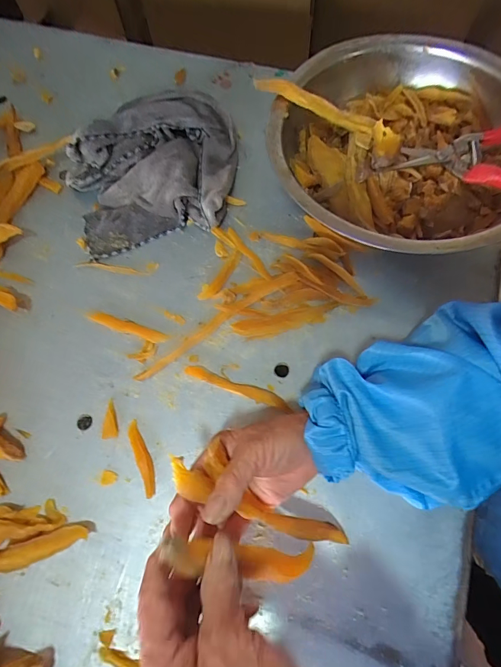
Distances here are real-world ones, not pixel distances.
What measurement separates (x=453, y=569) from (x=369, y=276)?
28.1 cm

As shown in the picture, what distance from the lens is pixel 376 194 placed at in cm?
38.2

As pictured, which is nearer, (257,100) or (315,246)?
(315,246)

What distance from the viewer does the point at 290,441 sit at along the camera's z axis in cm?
28.5

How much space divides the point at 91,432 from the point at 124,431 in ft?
0.11

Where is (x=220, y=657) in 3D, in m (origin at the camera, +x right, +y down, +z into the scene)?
(-0.015, 0.160, 0.181)

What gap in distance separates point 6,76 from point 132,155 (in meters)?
0.29

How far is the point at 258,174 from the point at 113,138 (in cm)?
18.0

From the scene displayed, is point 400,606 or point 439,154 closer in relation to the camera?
point 400,606

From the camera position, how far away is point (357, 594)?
0.31 meters

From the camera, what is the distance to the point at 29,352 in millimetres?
391

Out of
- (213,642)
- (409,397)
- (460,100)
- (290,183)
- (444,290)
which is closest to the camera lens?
(213,642)

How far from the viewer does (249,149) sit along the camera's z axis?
48.2 cm

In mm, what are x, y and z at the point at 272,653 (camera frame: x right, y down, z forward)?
(11, 164, 188)

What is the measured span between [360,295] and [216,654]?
325mm

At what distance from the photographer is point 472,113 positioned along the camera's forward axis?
431 mm

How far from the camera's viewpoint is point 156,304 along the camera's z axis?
1.318 feet

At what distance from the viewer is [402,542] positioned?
319mm

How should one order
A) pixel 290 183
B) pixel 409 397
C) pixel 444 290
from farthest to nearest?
pixel 444 290
pixel 290 183
pixel 409 397

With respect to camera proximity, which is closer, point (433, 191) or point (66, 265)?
point (433, 191)

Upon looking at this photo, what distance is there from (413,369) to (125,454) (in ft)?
0.90

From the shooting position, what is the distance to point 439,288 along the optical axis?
0.40 metres

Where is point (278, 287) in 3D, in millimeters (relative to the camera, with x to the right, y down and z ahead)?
(30, -49, 388)
